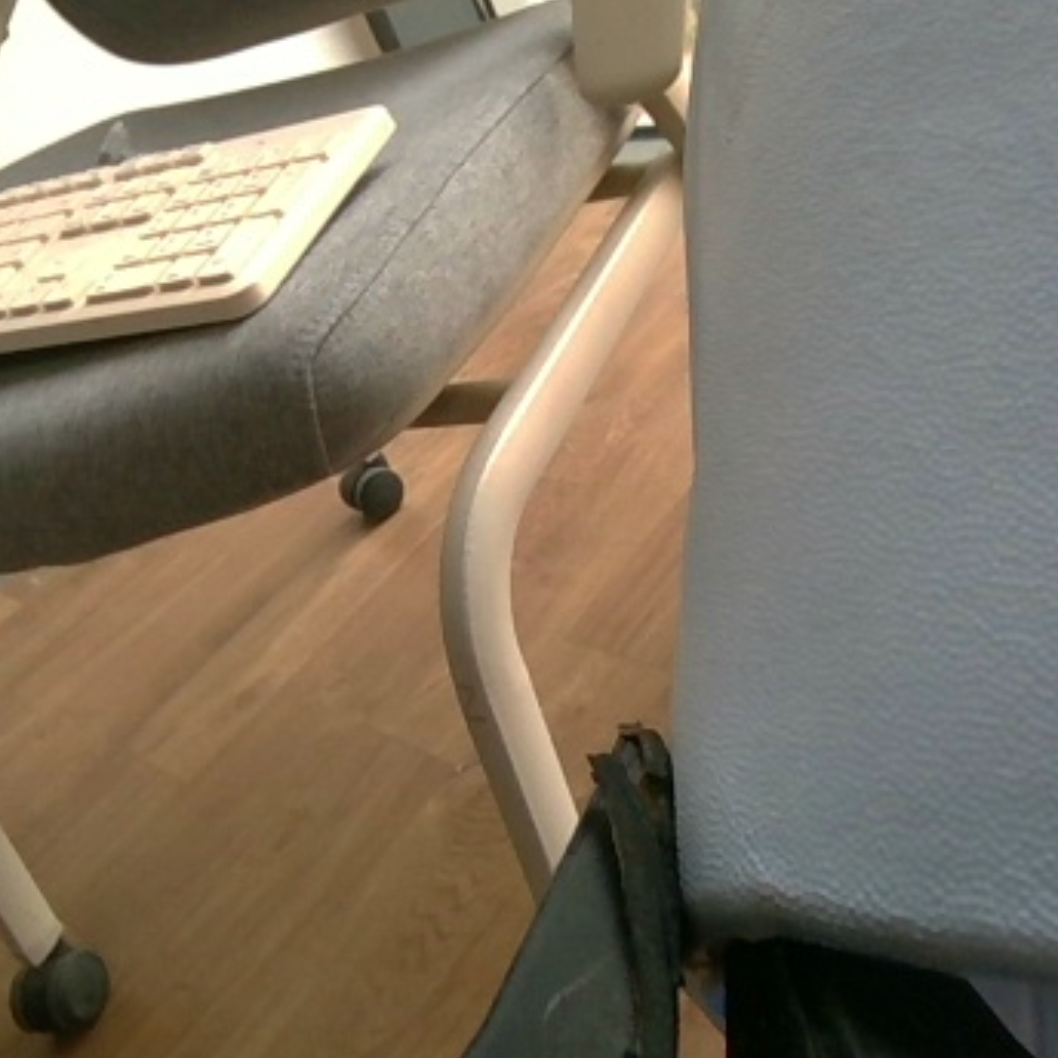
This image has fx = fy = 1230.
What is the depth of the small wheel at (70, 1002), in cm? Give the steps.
True size ≈ 5.5 cm
Edges: (35, 967), (91, 1023)
Apparent size = √((91 - 35)² + (1023 - 967)²) = 79 px
Distance from the camera = focal length × true size / apparent size = 1230 × 5.5 / 79 = 85.6 cm
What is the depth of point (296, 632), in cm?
118.5
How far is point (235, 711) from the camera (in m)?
1.112
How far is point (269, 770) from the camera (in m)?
1.025
